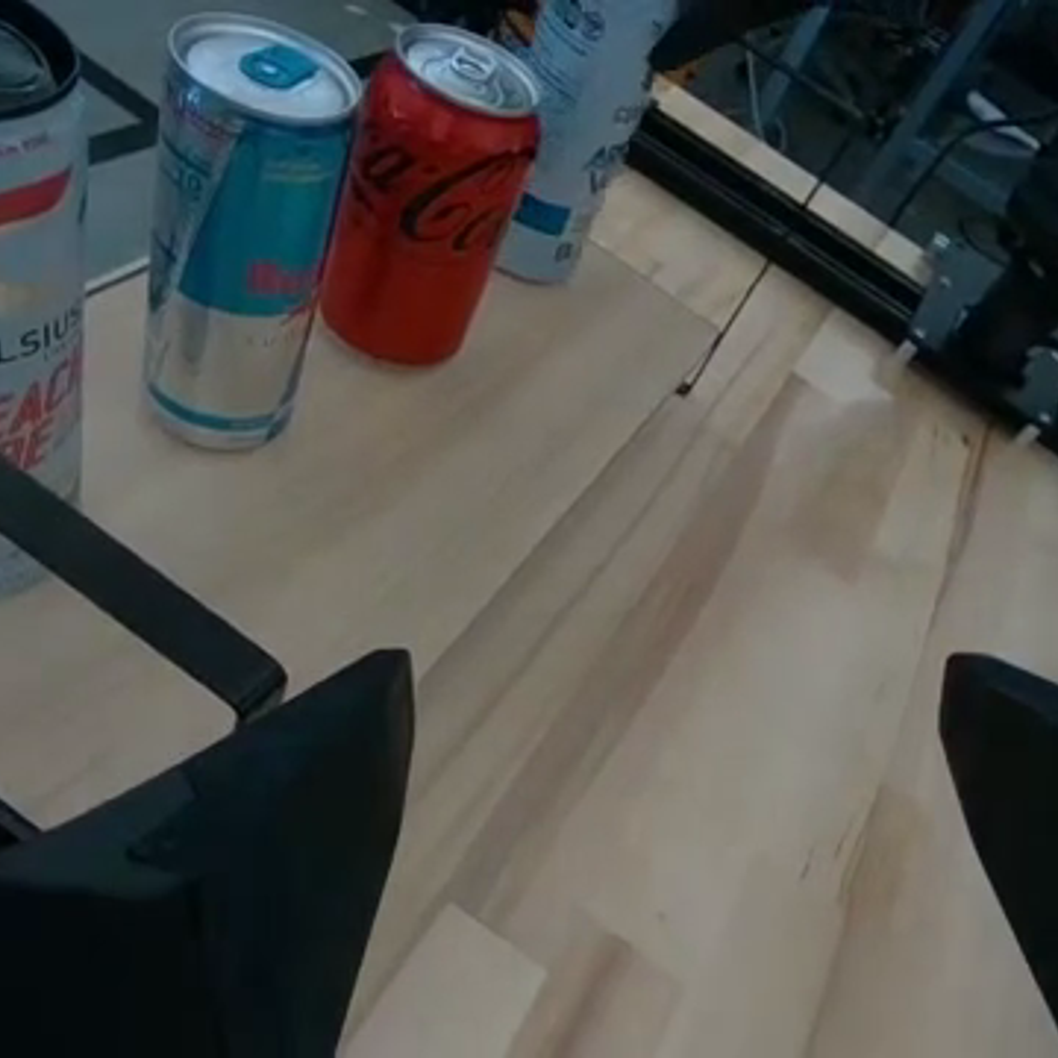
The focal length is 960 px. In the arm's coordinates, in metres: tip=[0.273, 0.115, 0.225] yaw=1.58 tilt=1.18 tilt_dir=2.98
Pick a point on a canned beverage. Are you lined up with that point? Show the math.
Canned beverage: pixel (263, 89)
Going straight down, the gripper lands: below the picture
Offset right in the picture ≈ -0.097 m
Offset up in the picture ≈ 0.205 m
Picture right, in the arm's axes = (cos(yaw), sin(yaw)) = (cos(1.58), sin(1.58)) = (-0.009, 1.000)
Picture up, in the arm's axes = (-sin(yaw), cos(yaw)) = (-1.000, -0.009)
Move = offset right × picture right + offset up × picture up = -0.097 × (-0.009, 1.000) + 0.205 × (-1.000, -0.009) = (-0.204, -0.099) m
New position = tip + move = (0.273, 0.115) + (-0.204, -0.099) = (0.069, 0.016) m
Distance to move = √((-0.204)² + (-0.099)²) = 0.227 m
Lined up (within 0.02 m)? 0.227 ≥ 0.02, so no
